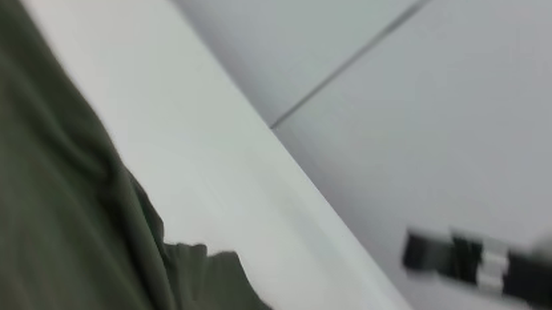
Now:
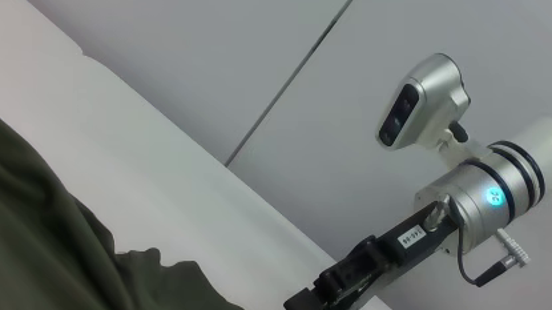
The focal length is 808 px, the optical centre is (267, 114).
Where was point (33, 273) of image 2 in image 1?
[86, 263]
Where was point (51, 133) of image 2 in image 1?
[115, 86]
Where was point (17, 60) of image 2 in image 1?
out of view
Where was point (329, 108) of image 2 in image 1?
[390, 93]
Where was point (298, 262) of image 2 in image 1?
[330, 247]
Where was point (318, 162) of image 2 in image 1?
[367, 144]
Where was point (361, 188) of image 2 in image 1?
[404, 179]
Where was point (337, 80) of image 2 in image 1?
[404, 66]
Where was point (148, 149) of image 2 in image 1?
[203, 107]
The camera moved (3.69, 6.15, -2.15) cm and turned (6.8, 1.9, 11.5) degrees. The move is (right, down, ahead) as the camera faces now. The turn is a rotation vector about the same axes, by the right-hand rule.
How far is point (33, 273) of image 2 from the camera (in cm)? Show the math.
Match in image 1: (86, 263)
Lens distortion: small
Corrected for the turn = (86, 263) rotated by (-6.8, -1.9, -11.5) degrees = (96, 403)
Shift in y = 403 − 273 = 130 px
Pixels from centre = 403 − 114 = 289 px
Depth = (focal length × move down − pixels from centre × move ahead) / shift = (808 × 6.15 − 289 × (-2.15)) / 130 = (4969.2 − (-621.35)) / 130 = 5590.55 / 130 = 43.0 cm
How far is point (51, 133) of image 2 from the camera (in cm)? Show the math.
Match in image 1: (115, 86)
Lens distortion: small
Corrected for the turn = (115, 86) rotated by (-6.8, -1.9, -11.5) degrees = (93, 216)
Shift in y = 216 − 133 = 83 px
Pixels from centre = 216 − 114 = 102 px
Depth = (focal length × move down − pixels from centre × move ahead) / shift = (808 × 6.15 − 102 × (-2.15)) / 83 = (4969.2 − (-219.3)) / 83 = 5188.5 / 83 = 62.5 cm
